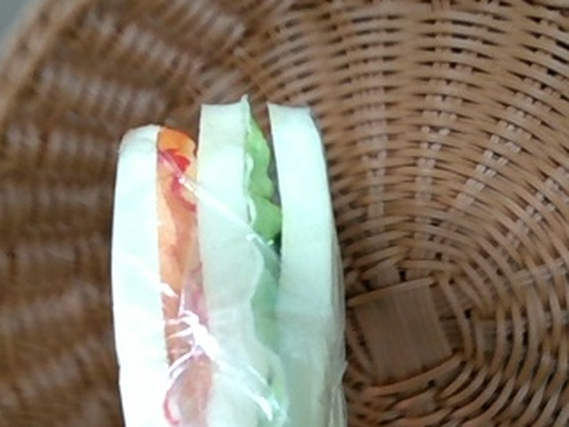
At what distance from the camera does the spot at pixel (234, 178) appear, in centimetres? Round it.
Roughly 15 centimetres.
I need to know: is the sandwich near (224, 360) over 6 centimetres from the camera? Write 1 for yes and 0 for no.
1
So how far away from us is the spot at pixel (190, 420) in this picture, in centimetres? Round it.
Roughly 12 centimetres.
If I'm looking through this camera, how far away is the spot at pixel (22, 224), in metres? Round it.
Roughly 0.22 metres.
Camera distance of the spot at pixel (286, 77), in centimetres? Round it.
Roughly 22 centimetres.
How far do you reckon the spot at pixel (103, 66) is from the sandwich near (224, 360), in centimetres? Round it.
Roughly 11 centimetres.
